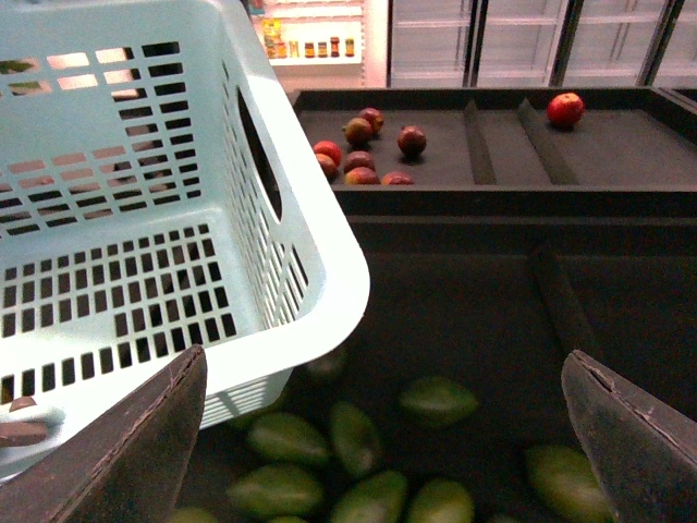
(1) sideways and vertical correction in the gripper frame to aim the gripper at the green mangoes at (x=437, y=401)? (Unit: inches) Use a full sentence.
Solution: Aligning the claw with the green mangoes at (x=437, y=401) in the gripper frame takes 3.6 inches right and 12.2 inches down.
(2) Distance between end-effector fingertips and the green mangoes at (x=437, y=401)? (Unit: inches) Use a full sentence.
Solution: Measured from the fingertips, the green mangoes at (x=437, y=401) is 16.7 inches away.
